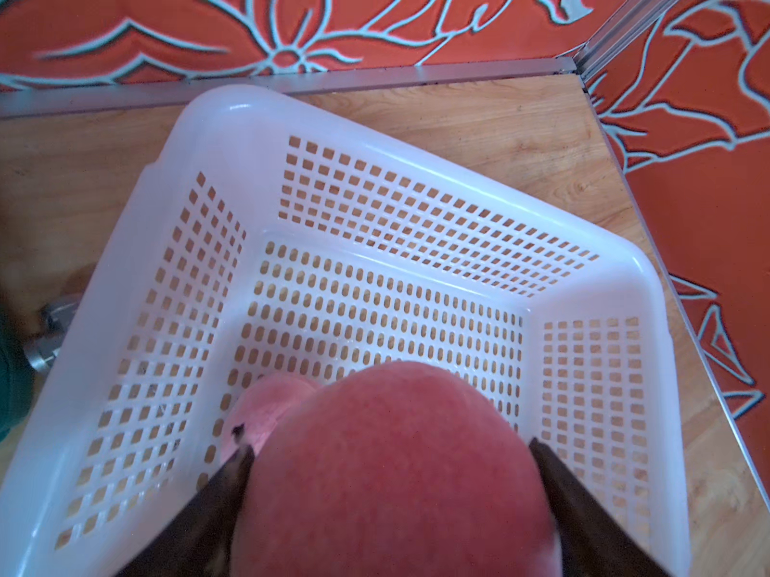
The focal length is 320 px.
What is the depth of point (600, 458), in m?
0.253
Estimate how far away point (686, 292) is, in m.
0.482
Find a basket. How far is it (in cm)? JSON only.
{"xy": [308, 249], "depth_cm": 26.7}
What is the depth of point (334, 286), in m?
0.272
